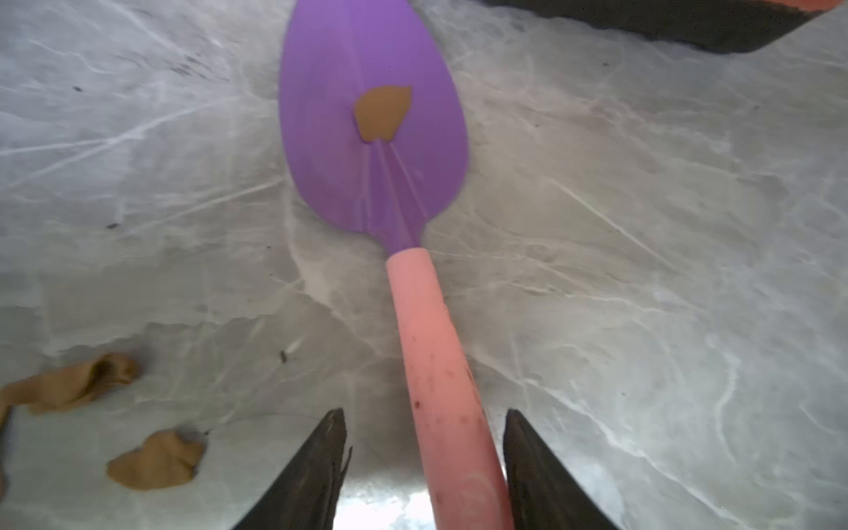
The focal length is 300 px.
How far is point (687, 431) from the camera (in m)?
0.121
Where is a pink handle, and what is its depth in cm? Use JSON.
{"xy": [426, 321], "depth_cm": 9.7}
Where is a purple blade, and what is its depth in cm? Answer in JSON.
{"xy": [330, 91], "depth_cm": 12.2}
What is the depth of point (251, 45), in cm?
12.8
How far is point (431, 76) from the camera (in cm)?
12.5
